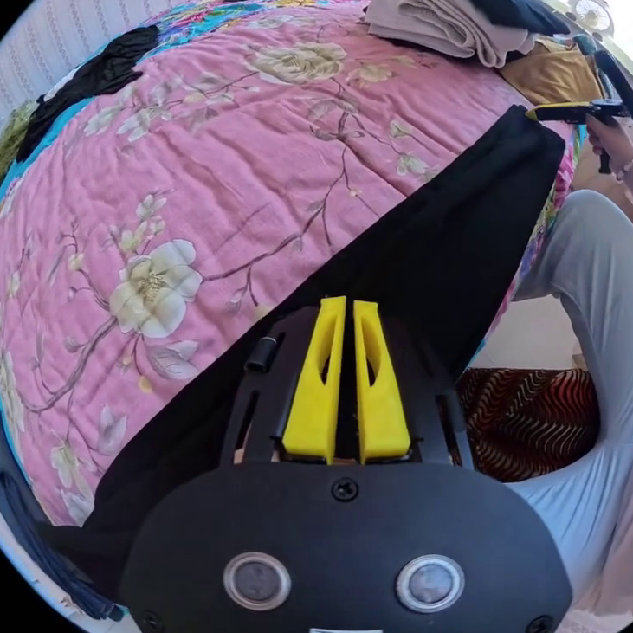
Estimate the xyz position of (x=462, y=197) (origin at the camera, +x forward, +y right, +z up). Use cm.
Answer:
(25.3, 18.6, 15.4)

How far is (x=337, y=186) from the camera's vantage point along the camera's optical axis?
263mm

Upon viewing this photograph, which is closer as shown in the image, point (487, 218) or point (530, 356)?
point (487, 218)

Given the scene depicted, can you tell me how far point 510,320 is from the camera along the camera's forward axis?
965 mm

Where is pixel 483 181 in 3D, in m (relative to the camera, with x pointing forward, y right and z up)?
(0.257, 0.231, 0.191)

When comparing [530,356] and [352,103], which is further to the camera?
[530,356]

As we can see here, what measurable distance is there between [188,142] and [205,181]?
11.0cm

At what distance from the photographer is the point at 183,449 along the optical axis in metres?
0.210

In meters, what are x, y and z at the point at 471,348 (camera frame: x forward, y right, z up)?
(0.227, 0.165, -0.037)

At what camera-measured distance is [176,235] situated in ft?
0.805

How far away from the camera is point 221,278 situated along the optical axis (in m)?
0.241

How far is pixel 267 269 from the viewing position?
242mm

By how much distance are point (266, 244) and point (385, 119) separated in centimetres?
27.7

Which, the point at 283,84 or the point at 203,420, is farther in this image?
the point at 283,84

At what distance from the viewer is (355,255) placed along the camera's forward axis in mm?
244

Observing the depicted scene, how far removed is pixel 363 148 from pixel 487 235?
20.3cm

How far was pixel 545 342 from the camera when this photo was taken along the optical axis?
0.941 meters

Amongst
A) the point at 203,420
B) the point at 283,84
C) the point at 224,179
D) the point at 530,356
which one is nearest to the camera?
the point at 203,420

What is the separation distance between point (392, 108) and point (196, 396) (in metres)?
0.478

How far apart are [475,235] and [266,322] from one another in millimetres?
263

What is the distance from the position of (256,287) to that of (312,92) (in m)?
0.354

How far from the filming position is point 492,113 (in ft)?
0.966

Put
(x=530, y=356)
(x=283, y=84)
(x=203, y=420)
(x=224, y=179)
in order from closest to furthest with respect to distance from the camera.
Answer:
1. (x=203, y=420)
2. (x=224, y=179)
3. (x=283, y=84)
4. (x=530, y=356)
